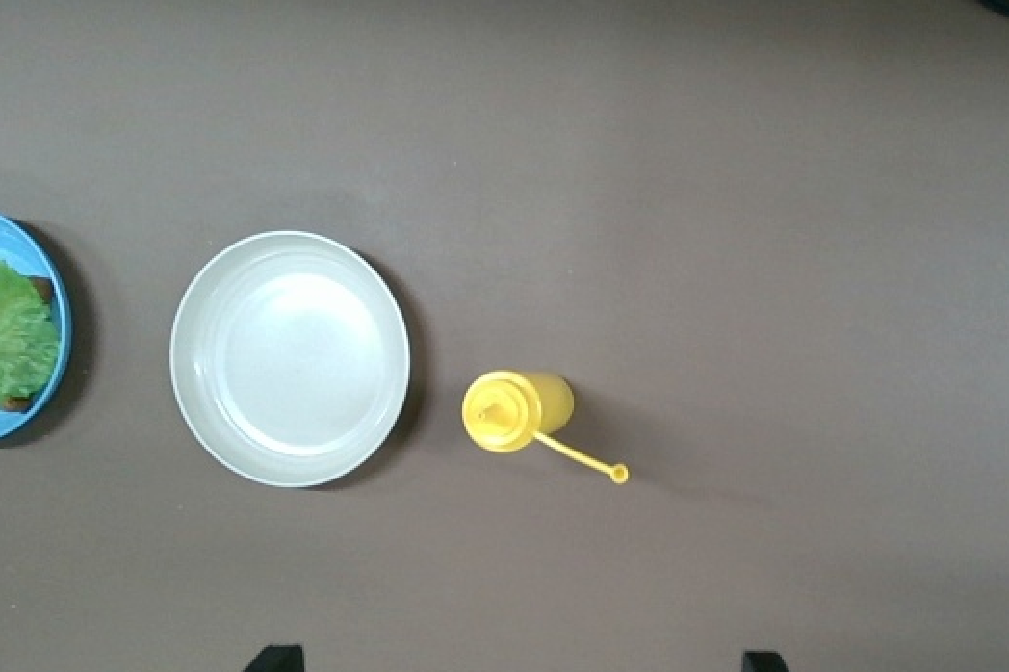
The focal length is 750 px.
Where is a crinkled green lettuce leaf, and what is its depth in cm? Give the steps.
Location: (6, 334)
Edge pixels: (8, 266), (8, 397)
Apparent size = 397 - 266 = 131 px
Real size ≈ 10.6 cm
Distance from the camera = focal length × real size / apparent size = 750 × 10.6 / 131 = 60.7 cm
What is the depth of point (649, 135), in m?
0.553
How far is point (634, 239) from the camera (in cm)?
55.8
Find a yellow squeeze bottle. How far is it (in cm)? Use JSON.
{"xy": [511, 407], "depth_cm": 42.8}
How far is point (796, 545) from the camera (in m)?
0.552
